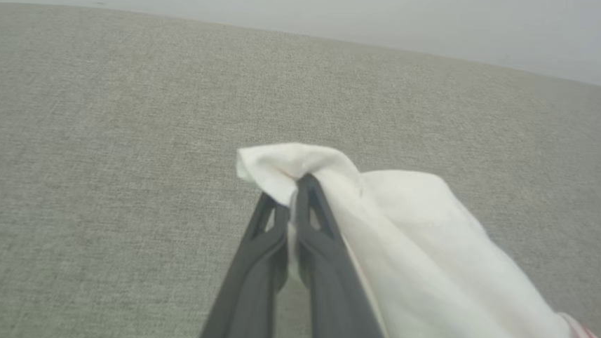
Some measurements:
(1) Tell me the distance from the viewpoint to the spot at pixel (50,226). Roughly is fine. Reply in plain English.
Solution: Roughly 161 millimetres from the viewpoint.
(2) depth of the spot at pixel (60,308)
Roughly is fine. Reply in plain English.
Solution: It's roughly 139 millimetres from the lens.
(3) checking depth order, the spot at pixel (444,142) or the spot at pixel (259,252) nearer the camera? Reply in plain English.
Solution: The spot at pixel (259,252), it seems.
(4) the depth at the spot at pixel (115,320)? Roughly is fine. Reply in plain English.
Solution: I'd estimate 139 millimetres.
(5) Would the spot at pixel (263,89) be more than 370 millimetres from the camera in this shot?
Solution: nope
